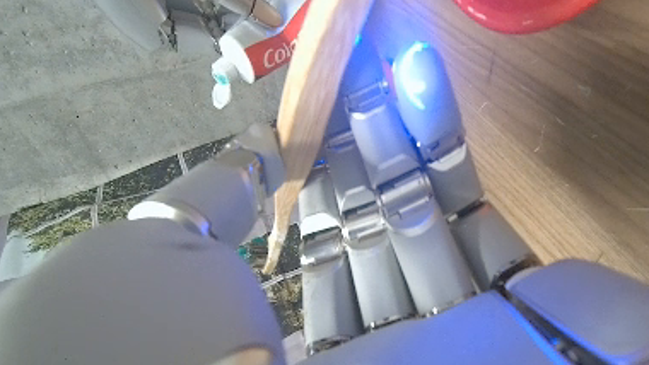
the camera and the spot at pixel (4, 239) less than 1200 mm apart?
Yep
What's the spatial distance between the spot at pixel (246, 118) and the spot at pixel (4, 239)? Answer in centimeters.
57.6 cm
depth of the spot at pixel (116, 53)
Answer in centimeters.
91.7 cm
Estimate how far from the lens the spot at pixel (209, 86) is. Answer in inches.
39.6 in
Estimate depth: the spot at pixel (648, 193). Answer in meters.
0.164 m
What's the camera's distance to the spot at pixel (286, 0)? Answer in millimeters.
350 mm
